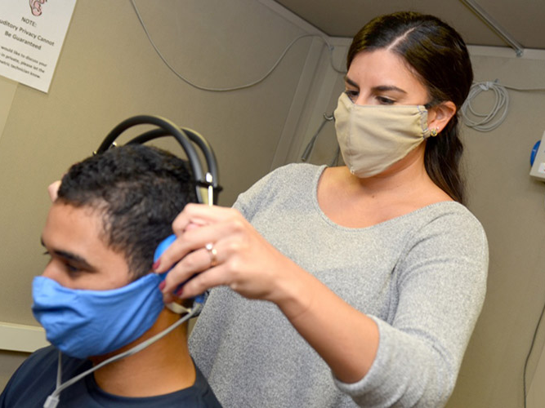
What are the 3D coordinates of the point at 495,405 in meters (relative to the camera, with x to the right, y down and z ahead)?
(0.79, 0.71, 2.16)

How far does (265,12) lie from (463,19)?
83 cm

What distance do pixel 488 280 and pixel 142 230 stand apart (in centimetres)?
165

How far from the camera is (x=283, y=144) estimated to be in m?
2.91

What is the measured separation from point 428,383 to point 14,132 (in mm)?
1671

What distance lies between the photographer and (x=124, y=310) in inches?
37.3

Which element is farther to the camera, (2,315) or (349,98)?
(2,315)

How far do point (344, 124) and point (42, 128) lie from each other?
4.03 feet

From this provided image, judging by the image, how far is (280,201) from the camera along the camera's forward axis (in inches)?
55.8

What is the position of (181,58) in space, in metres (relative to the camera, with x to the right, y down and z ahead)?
(-0.36, -0.57, 2.39)

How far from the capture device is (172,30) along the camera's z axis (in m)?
2.34

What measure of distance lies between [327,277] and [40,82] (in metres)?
1.33

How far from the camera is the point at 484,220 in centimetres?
234

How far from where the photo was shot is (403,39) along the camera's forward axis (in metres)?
1.24

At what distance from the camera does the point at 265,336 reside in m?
1.28

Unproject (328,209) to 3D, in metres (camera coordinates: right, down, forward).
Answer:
(0.13, 0.01, 1.37)

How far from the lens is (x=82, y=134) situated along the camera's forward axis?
219 cm

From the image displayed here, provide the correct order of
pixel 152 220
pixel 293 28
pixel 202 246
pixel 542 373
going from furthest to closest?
pixel 293 28, pixel 542 373, pixel 152 220, pixel 202 246

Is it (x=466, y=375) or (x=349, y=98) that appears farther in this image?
(x=466, y=375)

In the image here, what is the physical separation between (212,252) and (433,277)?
1.61 feet

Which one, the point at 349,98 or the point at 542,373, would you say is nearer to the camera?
the point at 349,98

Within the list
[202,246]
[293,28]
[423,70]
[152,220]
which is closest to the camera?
[202,246]

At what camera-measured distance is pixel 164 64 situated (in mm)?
2349
